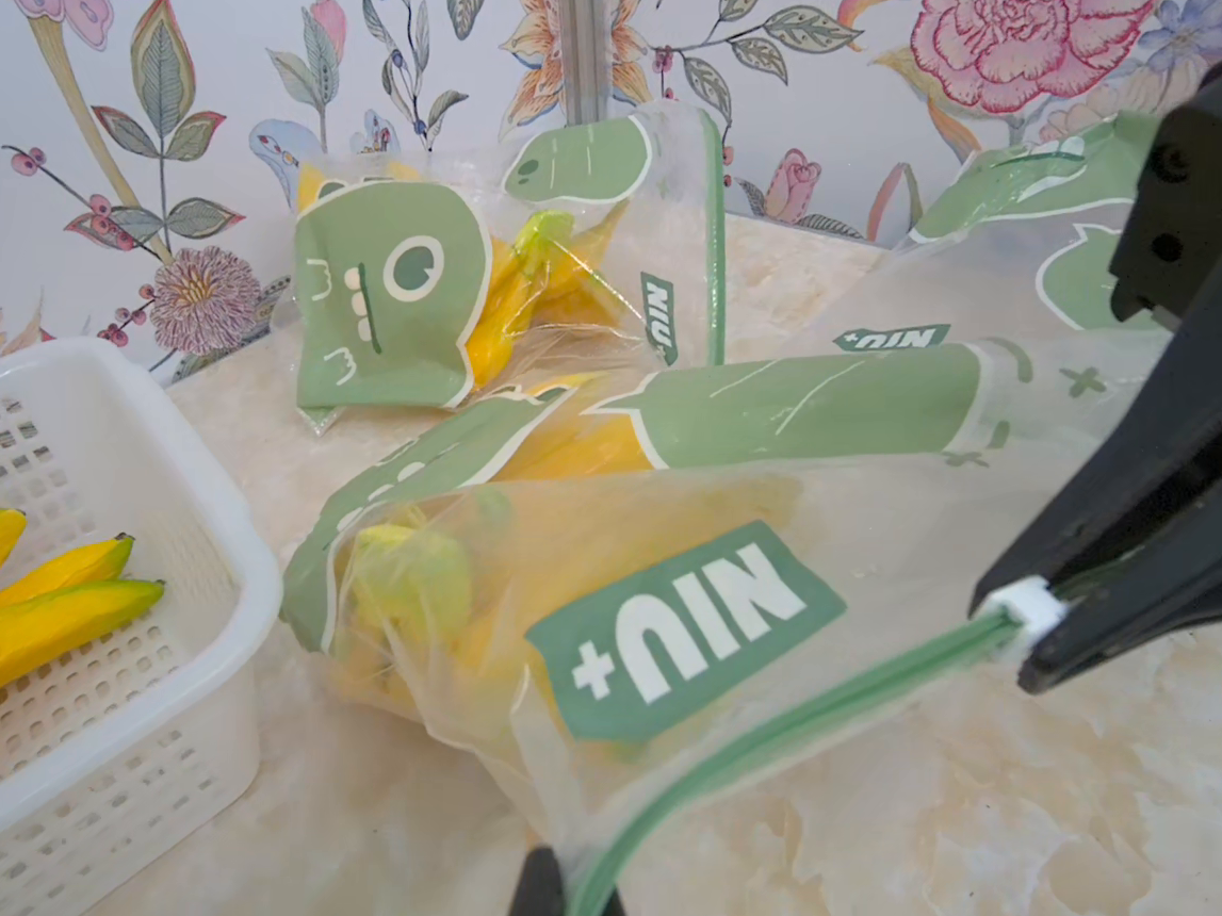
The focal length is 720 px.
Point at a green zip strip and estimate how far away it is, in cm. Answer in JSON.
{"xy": [716, 170], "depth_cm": 50.2}
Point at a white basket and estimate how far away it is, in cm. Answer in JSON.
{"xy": [104, 752], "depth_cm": 20.3}
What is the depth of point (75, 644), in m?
0.339
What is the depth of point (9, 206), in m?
0.454
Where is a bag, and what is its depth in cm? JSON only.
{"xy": [538, 255], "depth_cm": 43.9}
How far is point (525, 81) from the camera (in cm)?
75.3
